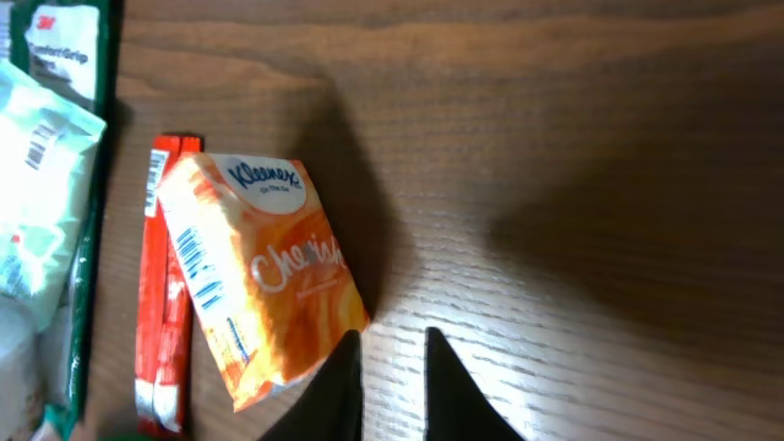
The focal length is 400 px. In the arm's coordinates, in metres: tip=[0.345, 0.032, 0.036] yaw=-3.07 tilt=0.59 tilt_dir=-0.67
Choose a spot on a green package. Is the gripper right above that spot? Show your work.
Green package: at (64, 30)
Where the gripper would land: (449, 314)
Offset right in the image ≈ -0.217 m
Offset up in the image ≈ 0.133 m
Image right, in the arm's axes = (cos(yaw), sin(yaw)) = (cos(-3.07), sin(-3.07)) = (-0.997, -0.072)
Image up, in the arm's axes = (-sin(yaw), cos(yaw)) = (0.072, -0.997)
Move = offset right × image right + offset up × image up = -0.217 × (-0.997, -0.072) + 0.133 × (0.072, -0.997) = (0.226, -0.117) m
Goal = tip + move = (0.345, 0.032) + (0.226, -0.117) = (0.571, -0.085) m
Distance to move = √(0.226² + (-0.117)²) = 0.254 m
Lined up (within 0.02 m)? 0.254 ≥ 0.02, so no
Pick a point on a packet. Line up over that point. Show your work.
Packet: at (276, 299)
Where the gripper would land: (449, 314)
Offset right in the image ≈ -0.037 m
Offset up in the image ≈ 0.011 m
Image right, in the arm's axes = (cos(yaw), sin(yaw)) = (cos(-3.07), sin(-3.07)) = (-0.997, -0.072)
Image up, in the arm's axes = (-sin(yaw), cos(yaw)) = (0.072, -0.997)
Move = offset right × image right + offset up × image up = -0.037 × (-0.997, -0.072) + 0.011 × (0.072, -0.997) = (0.038, -0.008) m
Goal = tip + move = (0.345, 0.032) + (0.038, -0.008) = (0.383, 0.024) m
Distance to move = √(0.038² + (-0.008)²) = 0.039 m
Lined up already (within 0.02 m)? 0.039 ≥ 0.02, so no
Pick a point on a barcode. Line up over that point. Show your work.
Barcode: at (44, 132)
Where the gripper would land: (449, 314)
Offset right in the image ≈ -0.209 m
Offset up in the image ≈ 0.074 m
Image right, in the arm's axes = (cos(yaw), sin(yaw)) = (cos(-3.07), sin(-3.07)) = (-0.997, -0.072)
Image up, in the arm's axes = (-sin(yaw), cos(yaw)) = (0.072, -0.997)
Move = offset right × image right + offset up × image up = -0.209 × (-0.997, -0.072) + 0.074 × (0.072, -0.997) = (0.214, -0.059) m
Goal = tip + move = (0.345, 0.032) + (0.214, -0.059) = (0.559, -0.027) m
Distance to move = √(0.214² + (-0.059)²) = 0.222 m
Lined up already (within 0.02 m)? 0.222 ≥ 0.02, so no
